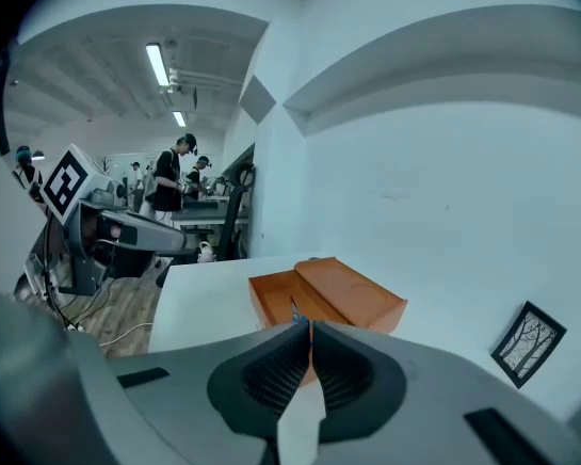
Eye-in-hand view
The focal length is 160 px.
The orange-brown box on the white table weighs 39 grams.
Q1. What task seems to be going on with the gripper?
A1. The gripper seems to be working at an open box on a white table, though the exact task isn't clear.

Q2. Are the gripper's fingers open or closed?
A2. The gripper's fingers look closed, with their tips together.

Q3. Depth estimate for the point at [339, 97], please. [centimetres] Round it.
A3. Maybe 61 centimetres.

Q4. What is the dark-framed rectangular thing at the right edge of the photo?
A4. A picture of bare trees

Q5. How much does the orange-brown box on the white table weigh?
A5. The orange-brown box weighs 39 grams.

Q6. Which object has the greater depth, the spot seen at [295, 311] or the point at [290, 140]?
A6. My answer is the point at [290, 140].

